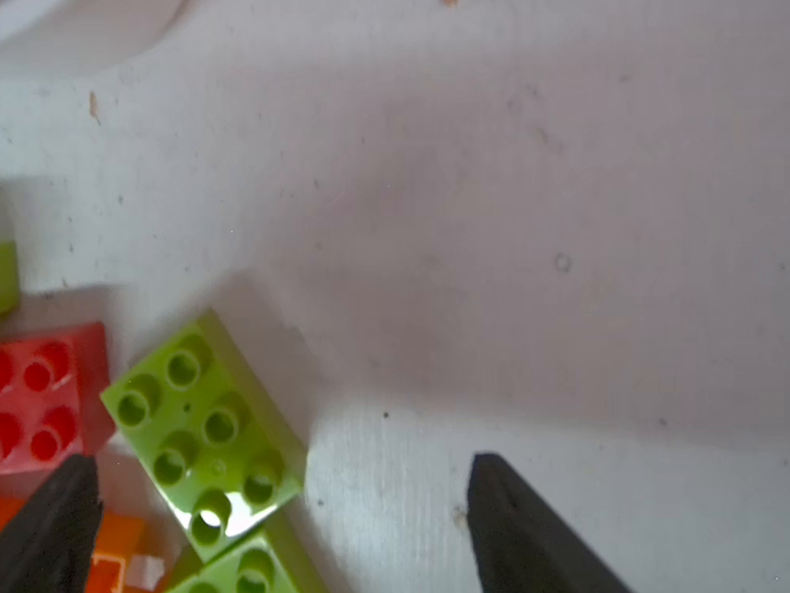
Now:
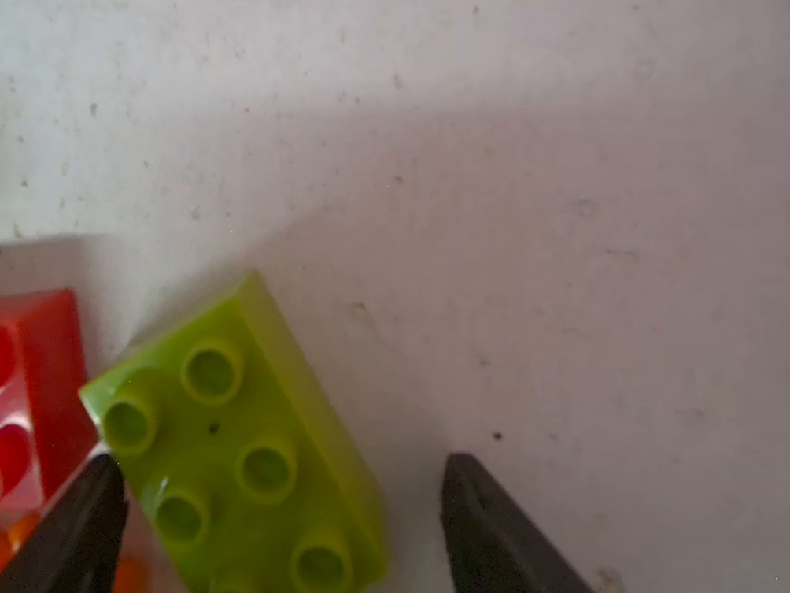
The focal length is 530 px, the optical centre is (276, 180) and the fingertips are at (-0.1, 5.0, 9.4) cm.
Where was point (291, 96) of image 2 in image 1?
[250, 192]
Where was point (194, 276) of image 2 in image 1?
[183, 311]
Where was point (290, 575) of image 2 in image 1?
[246, 494]
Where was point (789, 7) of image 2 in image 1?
[543, 142]
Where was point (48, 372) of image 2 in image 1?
[88, 372]
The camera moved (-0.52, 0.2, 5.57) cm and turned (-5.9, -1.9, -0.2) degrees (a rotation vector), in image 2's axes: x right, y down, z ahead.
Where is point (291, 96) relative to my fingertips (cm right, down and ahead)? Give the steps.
In image 1: (250, 192)
Lens distortion: small, but non-square pixels can throw off triangulation
Depth ≈ 9.9 cm
Right of the camera = (x - centre x) * depth / focal length = (291 - 276) * 9.9 / 530 = 0.3 cm
Down from the camera = (y - centre y) * depth / focal length = (96 - 180) * 9.9 / 530 = -1.6 cm
From the fingertips = (right, down, depth) - fingertips = (0.3, -1.6, 9.9) - (-0.1, 5.0, 9.4) = (0.4, -6.6, 0.5) cm
Between the fingers? no
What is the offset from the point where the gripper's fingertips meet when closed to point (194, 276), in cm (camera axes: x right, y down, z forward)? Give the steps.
In image 1: (183, 311)
Lens distortion: small, but non-square pixels can throw off triangulation
Depth ≈ 10.4 cm
Right of the camera = (x - centre x) * depth / focal length = (194 - 276) * 10.4 / 530 = -1.6 cm
Down from the camera = (y - centre y) * depth / focal length = (276 - 180) * 10.4 / 530 = 1.9 cm
From the fingertips = (right, down, depth) - fingertips = (-1.6, 1.9, 10.4) - (-0.1, 5.0, 9.4) = (-1.5, -3.1, 1.0) cm
Between the fingers? no
